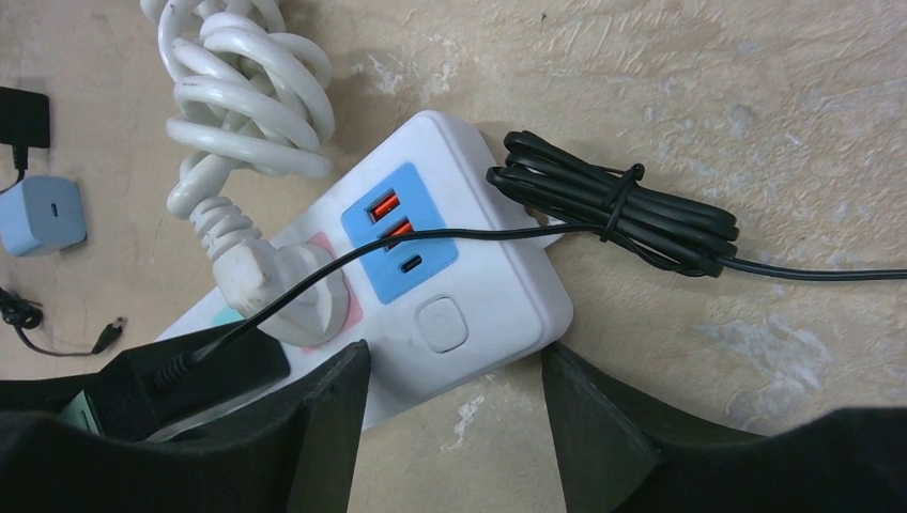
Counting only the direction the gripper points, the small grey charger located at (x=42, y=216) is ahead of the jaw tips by 13 cm.
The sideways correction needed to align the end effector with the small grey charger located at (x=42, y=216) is 25 cm left.
